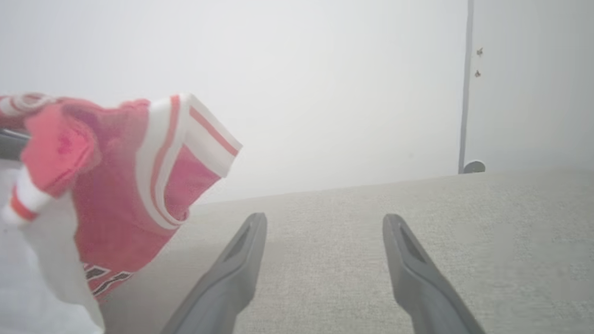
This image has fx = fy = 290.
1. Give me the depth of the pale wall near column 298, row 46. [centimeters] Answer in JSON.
{"value_cm": 53.1}
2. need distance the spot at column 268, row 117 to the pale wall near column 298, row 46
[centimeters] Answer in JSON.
{"value_cm": 13.7}
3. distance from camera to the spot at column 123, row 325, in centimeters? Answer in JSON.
{"value_cm": 23.8}
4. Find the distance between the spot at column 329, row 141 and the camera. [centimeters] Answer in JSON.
{"value_cm": 58.3}
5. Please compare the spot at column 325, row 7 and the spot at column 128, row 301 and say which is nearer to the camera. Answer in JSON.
{"value": "spot at column 128, row 301"}
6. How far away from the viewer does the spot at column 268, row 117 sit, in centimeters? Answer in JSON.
{"value_cm": 58.3}
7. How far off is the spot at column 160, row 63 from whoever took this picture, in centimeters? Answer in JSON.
{"value_cm": 57.4}
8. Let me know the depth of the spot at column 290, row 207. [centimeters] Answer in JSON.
{"value_cm": 37.2}
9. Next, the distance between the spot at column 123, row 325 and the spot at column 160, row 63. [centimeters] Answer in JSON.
{"value_cm": 47.4}
